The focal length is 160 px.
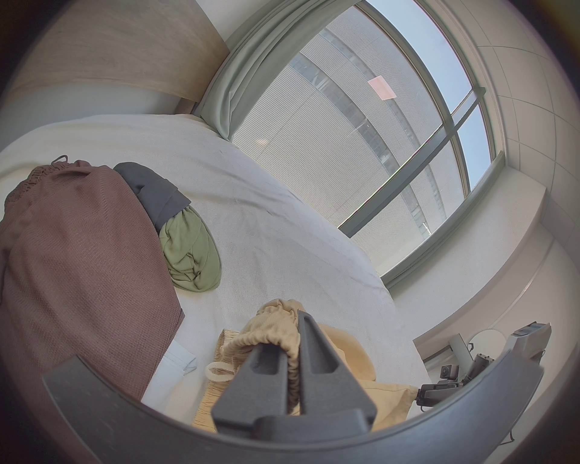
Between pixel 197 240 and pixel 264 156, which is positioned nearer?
pixel 197 240

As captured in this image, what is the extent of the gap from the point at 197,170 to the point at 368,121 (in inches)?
51.83

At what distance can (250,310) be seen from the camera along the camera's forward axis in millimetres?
246

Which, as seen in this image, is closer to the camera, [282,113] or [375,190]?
[282,113]

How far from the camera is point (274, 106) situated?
914 mm

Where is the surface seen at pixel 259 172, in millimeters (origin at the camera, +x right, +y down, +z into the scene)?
(-172, -343, 851)

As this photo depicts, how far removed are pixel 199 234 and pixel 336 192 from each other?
130.7cm

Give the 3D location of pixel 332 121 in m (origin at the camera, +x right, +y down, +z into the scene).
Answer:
(0.328, -0.847, 1.014)

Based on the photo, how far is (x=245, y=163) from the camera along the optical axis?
0.781 m

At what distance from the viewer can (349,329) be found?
0.393 metres

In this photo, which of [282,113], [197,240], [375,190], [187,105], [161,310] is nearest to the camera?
[161,310]

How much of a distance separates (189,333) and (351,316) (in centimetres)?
46.4

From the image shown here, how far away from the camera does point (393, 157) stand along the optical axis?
1198mm

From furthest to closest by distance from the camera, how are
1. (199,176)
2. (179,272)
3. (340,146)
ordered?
(340,146) → (199,176) → (179,272)

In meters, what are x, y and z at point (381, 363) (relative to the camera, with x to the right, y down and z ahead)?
(0.293, 0.420, 0.359)

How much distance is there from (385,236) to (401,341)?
3.956ft

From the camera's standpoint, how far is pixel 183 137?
473 mm

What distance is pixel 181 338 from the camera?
0.144 meters

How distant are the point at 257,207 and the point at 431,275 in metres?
2.129

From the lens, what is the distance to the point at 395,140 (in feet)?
3.636

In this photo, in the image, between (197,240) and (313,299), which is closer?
(197,240)

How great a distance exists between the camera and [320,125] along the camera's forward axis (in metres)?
1.025

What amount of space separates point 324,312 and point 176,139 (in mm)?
733
